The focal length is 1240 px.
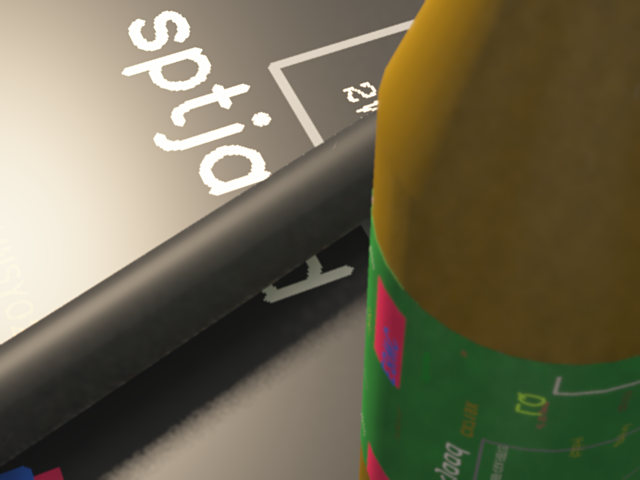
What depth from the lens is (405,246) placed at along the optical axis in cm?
18.7

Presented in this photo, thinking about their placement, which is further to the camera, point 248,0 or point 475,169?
point 248,0

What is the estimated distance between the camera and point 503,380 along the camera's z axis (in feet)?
0.633

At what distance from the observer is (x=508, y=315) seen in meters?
0.180

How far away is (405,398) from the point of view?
0.216 metres

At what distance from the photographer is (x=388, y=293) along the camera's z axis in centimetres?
20.2

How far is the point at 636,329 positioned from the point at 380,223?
0.043m

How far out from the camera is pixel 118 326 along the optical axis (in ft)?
0.987

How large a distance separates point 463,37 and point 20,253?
0.211m

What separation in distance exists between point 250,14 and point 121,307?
0.139 metres

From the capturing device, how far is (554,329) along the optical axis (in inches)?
7.07

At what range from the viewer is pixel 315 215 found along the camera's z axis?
32.6cm

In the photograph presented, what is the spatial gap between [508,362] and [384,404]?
44 mm

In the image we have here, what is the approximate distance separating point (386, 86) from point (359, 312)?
15.3 centimetres

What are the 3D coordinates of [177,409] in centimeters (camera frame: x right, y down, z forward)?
(-3.6, 4.3, 31.4)

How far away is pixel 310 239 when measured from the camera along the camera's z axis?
326 mm

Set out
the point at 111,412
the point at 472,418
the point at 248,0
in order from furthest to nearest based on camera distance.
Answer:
1. the point at 248,0
2. the point at 111,412
3. the point at 472,418

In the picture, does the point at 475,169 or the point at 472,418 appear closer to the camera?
the point at 475,169

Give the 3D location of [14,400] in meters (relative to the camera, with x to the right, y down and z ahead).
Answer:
(-0.071, 0.037, 0.289)

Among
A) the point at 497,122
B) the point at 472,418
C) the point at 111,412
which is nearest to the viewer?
the point at 497,122

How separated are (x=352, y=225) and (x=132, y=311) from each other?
0.068 metres

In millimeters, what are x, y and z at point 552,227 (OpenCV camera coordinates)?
(31, -2, 166)

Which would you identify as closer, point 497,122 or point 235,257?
point 497,122
